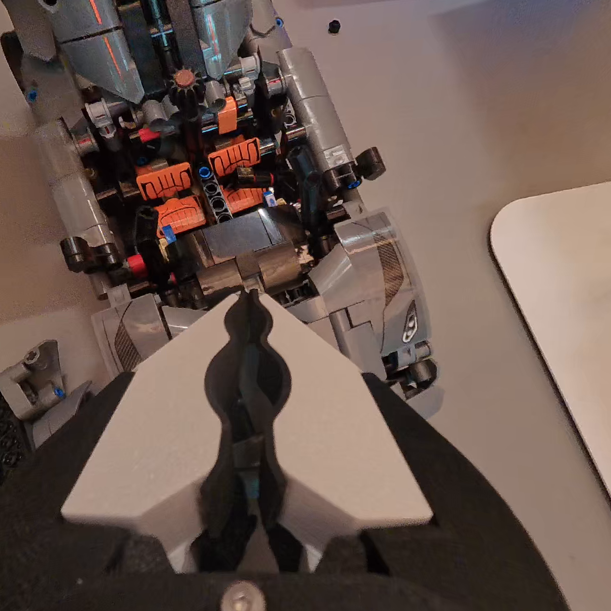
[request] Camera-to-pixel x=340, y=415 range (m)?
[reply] Roughly 0.084 meters.
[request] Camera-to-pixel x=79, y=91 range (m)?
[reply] Roughly 0.152 meters.
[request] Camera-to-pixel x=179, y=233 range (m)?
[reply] Roughly 0.165 meters.
